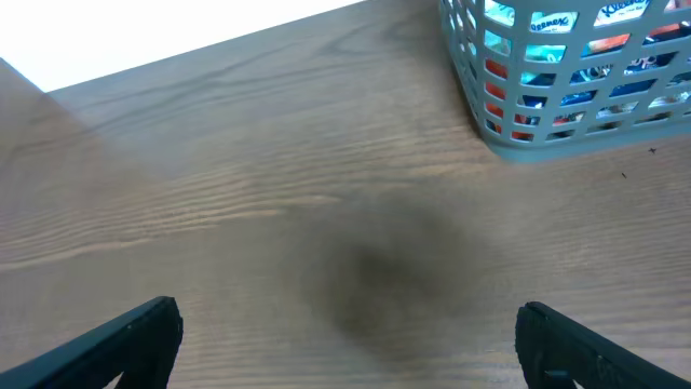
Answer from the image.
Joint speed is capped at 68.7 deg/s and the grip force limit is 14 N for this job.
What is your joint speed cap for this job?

68.7 deg/s

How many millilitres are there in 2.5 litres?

2500 millilitres

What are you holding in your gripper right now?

Nothing

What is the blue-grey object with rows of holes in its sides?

It is a plastic basket.

i need the depth for the container at <561, 80>
Measure in inches.

8.9 inches

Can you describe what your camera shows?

A wood-grain surface with a blue-grey plastic basket of colourful packages at the top right, and two black gripper fingers at the bottom corners.

